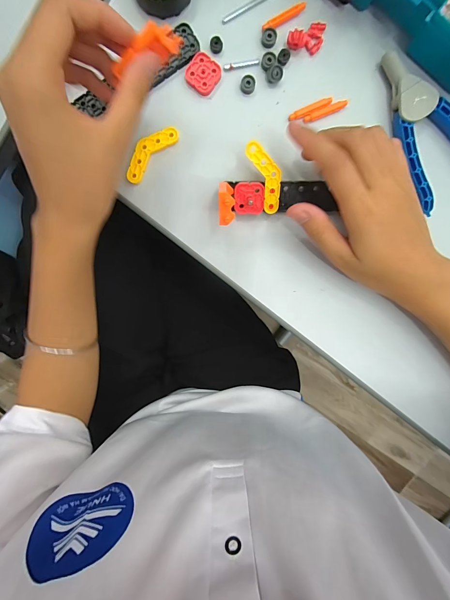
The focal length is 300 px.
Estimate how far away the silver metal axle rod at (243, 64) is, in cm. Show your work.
Opposite edges: (223, 68), (260, 61)
Actual size ~ 3.2 cm
Size in pixels = sqrt((260 - 223)**2 + (68 - 61)**2) = 38 px
Distance = focal length * actual size / size in pixels = 300 * 3.2 / 38 = 25.3 cm
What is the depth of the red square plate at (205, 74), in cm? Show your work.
Opposite edges: (213, 59), (192, 89)
Actual size ~ 3.1 cm
Size in pixels = sqrt((213 - 192)**2 + (89 - 59)**2) = 37 px
Distance = focal length * actual size / size in pixels = 300 * 3.1 / 37 = 25.1 cm
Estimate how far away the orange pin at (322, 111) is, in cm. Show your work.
Opposite edges: (303, 121), (348, 101)
Actual size ~ 4.2 cm
Size in pixels = sqrt((348 - 303)**2 + (121 - 101)**2) = 49 px
Distance = focal length * actual size / size in pixels = 300 * 4.2 / 49 = 25.7 cm
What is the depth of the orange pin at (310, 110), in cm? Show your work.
Opposite edges: (288, 119), (332, 97)
Actual size ~ 4.2 cm
Size in pixels = sqrt((332 - 288)**2 + (119 - 97)**2) = 49 px
Distance = focal length * actual size / size in pixels = 300 * 4.2 / 49 = 25.7 cm
